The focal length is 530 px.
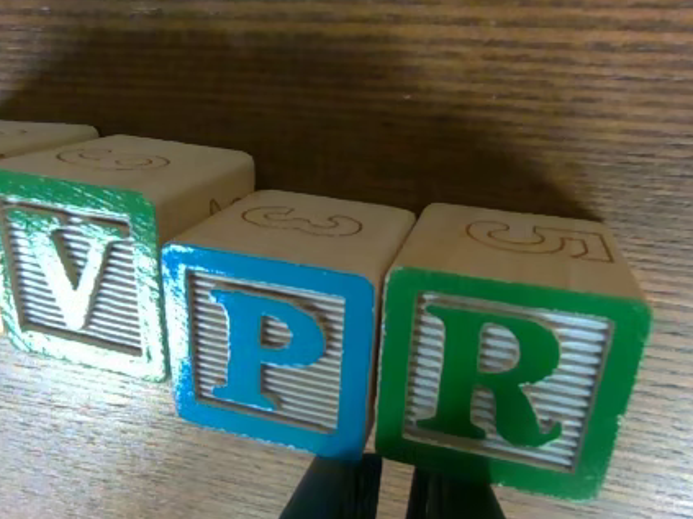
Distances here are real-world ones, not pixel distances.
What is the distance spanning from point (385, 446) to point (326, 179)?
1.85 inches

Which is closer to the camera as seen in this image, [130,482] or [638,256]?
[638,256]

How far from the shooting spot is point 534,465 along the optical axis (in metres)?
0.07

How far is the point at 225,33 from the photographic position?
0.09 m

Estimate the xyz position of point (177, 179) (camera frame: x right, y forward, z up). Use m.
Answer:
(-0.024, 0.078, 0.012)

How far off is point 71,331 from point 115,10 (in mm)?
57

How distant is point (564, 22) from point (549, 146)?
18 mm

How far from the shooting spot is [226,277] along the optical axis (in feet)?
0.23

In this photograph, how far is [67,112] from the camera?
0.347ft

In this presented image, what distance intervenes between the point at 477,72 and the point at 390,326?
0.142 feet

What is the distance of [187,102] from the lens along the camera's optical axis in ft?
0.32

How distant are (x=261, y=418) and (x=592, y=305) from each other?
0.157 ft

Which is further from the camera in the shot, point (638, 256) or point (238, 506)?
point (238, 506)

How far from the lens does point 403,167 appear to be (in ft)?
0.30

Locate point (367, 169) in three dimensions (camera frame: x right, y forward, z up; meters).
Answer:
(0.004, 0.093, 0.016)

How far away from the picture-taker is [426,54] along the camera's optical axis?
0.08m

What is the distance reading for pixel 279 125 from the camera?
3.71 inches

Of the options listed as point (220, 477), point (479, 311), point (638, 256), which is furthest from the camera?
point (220, 477)

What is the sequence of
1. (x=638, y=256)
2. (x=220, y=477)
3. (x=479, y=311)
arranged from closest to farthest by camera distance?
1. (x=479, y=311)
2. (x=638, y=256)
3. (x=220, y=477)

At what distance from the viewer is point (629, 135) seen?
7.9 centimetres

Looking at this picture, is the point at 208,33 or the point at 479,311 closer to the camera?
the point at 479,311

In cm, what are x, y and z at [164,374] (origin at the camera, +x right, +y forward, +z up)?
(-2.8, 8.1, -1.8)

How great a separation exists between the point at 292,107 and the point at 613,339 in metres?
0.06
